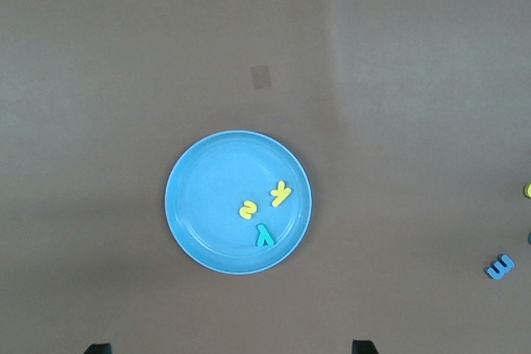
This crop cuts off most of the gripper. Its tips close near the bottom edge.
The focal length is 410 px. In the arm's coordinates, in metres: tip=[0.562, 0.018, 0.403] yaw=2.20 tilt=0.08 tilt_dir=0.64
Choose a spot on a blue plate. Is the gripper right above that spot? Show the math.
Blue plate: at (232, 168)
Where the gripper would land: (252, 191)
Error right in the picture ≈ -0.027 m
Error up in the picture ≈ 0.032 m
Picture right, in the arm's axes = (cos(yaw), sin(yaw)) = (cos(2.20), sin(2.20)) = (-0.589, 0.808)
Picture up, in the arm's axes = (-sin(yaw), cos(yaw)) = (-0.808, -0.589)
Move = error right × picture right + error up × picture up = -0.027 × (-0.589, 0.808) + 0.032 × (-0.808, -0.589) = (-0.010, -0.041) m
Goal = tip + move = (0.562, 0.018) + (-0.010, -0.041) = (0.552, -0.023) m
Length of the move = √((-0.010)² + (-0.041)²) = 0.042 m
Lined up (within 0.02 m)? 0.042 ≥ 0.02, so no
